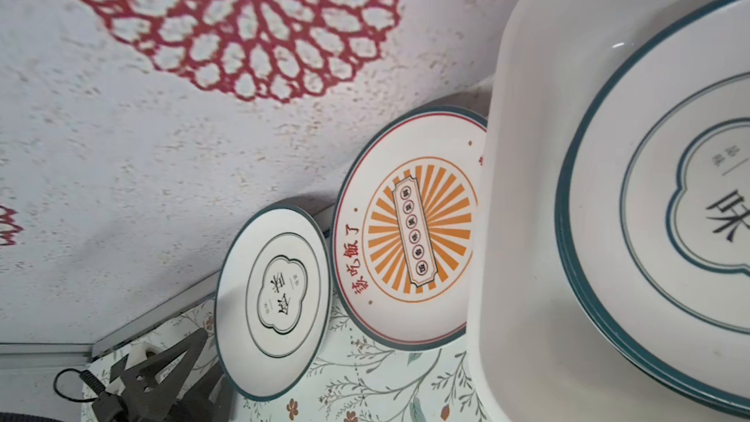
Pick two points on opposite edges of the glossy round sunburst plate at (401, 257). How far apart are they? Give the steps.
True size ≈ 17.9 cm
Opposite edges: (391, 347), (416, 110)
Size in the image = √((416 − 391)² + (347 − 110)²) = 238 px
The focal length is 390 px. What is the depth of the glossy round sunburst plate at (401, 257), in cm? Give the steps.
Distance from the camera = focal length × true size ÷ size in the image = 390 × 17.9 ÷ 238 = 29.3 cm
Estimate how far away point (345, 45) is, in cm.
25.7
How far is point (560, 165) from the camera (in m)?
0.247
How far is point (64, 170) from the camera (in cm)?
30.4
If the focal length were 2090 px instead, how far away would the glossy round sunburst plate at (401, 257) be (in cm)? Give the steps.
Distance from the camera = focal length × true size ÷ size in the image = 2090 × 17.9 ÷ 238 = 157.2 cm
